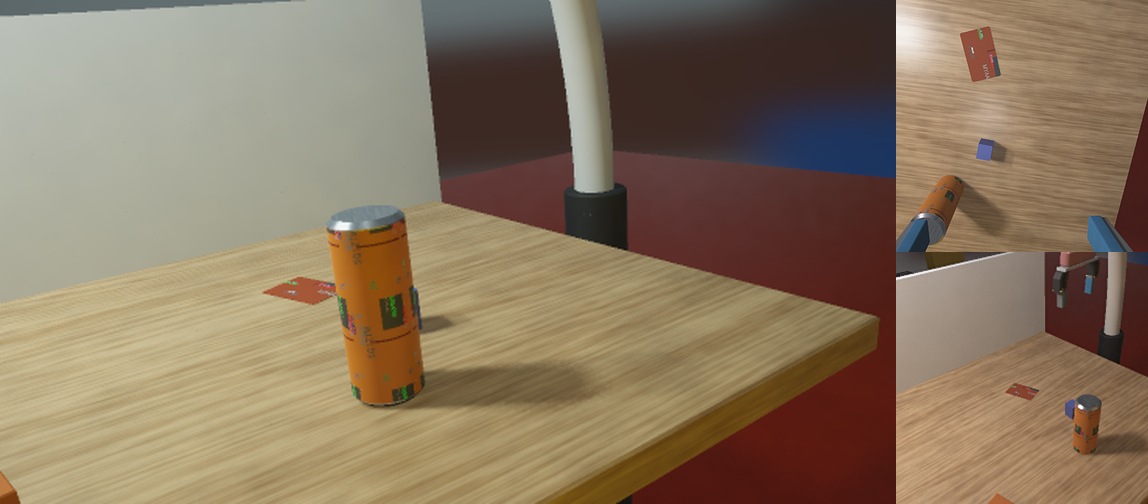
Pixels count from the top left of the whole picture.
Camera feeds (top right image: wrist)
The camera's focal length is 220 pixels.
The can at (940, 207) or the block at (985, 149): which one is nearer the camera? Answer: can
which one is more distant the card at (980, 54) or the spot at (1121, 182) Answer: spot at (1121, 182)
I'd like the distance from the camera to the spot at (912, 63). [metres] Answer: 0.379
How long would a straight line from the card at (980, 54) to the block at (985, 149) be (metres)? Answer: 0.170
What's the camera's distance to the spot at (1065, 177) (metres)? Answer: 0.441
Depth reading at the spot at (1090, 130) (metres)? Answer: 0.424
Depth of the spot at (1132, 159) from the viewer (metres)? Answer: 1.381
